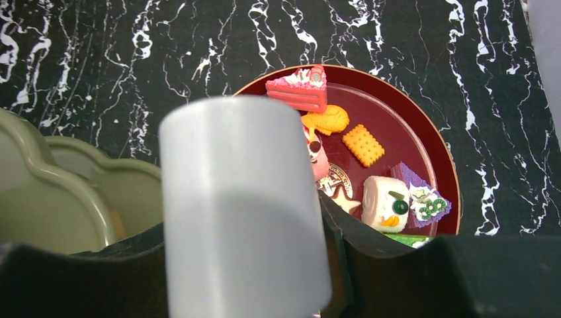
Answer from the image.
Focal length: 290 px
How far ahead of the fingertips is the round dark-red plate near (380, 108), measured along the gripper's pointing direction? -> About 20.0 centimeters
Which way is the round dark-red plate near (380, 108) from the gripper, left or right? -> Right
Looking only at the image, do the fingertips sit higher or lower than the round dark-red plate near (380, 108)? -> Lower
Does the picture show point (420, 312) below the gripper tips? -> Yes
